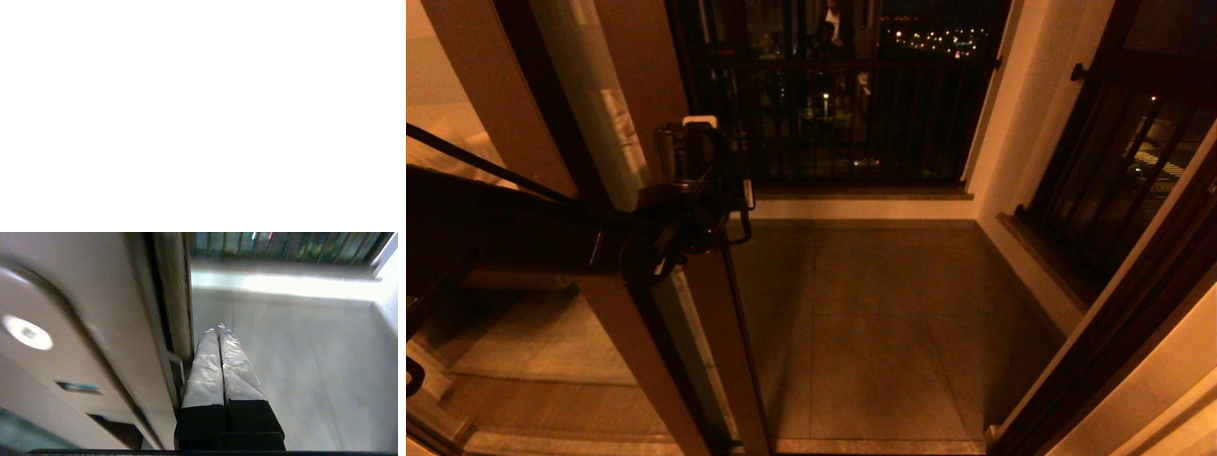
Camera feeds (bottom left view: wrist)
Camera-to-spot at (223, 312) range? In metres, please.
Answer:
1.7 m.
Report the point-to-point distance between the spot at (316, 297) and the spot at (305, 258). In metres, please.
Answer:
0.3 m.
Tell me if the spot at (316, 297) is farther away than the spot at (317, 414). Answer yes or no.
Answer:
Yes.
